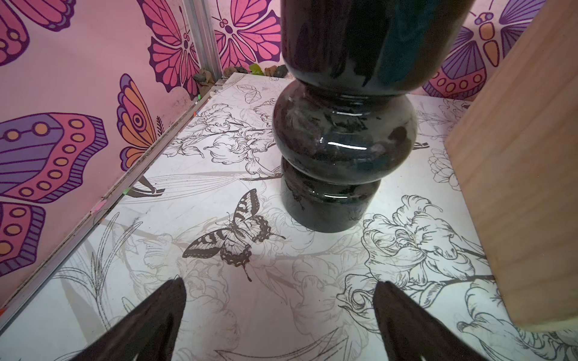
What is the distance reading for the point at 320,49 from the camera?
8.7cm

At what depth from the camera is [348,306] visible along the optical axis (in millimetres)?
154

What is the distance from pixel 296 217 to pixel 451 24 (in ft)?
0.51

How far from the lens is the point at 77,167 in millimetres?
245

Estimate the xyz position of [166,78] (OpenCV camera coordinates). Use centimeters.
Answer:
(-19.8, -16.3, 35.6)

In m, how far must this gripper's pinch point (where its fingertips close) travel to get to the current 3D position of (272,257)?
0.08

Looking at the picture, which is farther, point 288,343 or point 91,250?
point 91,250

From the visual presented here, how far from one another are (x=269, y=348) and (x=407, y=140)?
0.516 ft

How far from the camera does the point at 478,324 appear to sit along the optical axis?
145mm

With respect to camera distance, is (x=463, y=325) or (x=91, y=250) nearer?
(x=463, y=325)

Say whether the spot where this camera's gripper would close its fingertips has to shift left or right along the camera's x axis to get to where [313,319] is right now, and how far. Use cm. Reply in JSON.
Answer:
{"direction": "right", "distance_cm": 2.5}

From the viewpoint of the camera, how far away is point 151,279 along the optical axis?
0.552ft

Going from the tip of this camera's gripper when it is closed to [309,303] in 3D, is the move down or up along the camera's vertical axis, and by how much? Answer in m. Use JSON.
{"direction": "down", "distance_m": 0.041}

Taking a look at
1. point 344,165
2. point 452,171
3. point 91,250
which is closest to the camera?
point 344,165

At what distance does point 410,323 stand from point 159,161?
27.9cm

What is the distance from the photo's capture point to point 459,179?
22.3cm

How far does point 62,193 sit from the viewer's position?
234 mm

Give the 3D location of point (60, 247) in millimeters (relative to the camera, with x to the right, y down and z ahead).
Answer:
(-231, 70, 212)

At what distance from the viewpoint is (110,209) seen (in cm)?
21.2

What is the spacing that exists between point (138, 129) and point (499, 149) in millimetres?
441

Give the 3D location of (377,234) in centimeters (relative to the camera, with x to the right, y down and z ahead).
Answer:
(9.1, 5.0, 18.9)

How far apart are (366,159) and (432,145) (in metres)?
0.21

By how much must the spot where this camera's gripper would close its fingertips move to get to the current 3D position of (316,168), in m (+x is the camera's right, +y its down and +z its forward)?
(0.022, -0.055, 0.028)

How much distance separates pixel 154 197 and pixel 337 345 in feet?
0.70

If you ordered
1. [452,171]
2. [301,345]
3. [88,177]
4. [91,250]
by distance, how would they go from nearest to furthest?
[301,345]
[91,250]
[452,171]
[88,177]

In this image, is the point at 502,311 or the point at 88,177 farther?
the point at 88,177

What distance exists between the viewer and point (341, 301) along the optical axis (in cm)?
15.6
